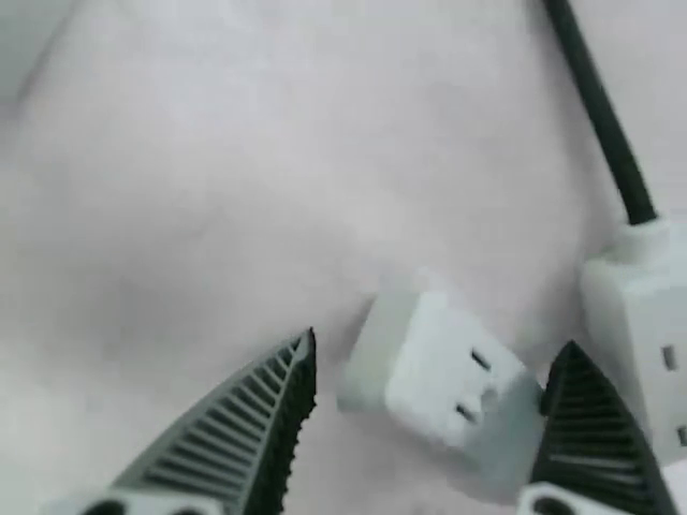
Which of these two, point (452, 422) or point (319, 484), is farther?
point (319, 484)

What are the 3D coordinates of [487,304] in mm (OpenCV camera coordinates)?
(37, 11, 127)

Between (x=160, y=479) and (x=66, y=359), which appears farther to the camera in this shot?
(x=66, y=359)

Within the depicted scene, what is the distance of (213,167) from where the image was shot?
0.114 m

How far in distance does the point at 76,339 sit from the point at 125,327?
1.5 centimetres

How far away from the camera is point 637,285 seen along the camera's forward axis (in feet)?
0.344

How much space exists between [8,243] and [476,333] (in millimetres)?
117

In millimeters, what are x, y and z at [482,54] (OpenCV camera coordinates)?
(29, -44, 104)

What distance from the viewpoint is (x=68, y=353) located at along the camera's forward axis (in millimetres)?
136

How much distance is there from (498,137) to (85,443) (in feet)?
0.480

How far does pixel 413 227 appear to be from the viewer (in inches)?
4.68

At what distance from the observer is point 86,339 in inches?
5.26

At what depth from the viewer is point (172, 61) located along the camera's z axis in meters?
0.105

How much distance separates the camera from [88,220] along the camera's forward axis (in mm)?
120

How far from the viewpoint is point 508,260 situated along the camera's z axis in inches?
4.79

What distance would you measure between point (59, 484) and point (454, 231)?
5.76 inches

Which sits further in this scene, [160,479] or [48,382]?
[48,382]

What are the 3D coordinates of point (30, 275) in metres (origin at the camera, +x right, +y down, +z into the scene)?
(-0.081, 0.004, 0.126)

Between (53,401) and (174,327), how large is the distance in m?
0.046

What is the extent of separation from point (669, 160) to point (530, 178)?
0.103 feet

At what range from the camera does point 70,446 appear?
14.9 centimetres
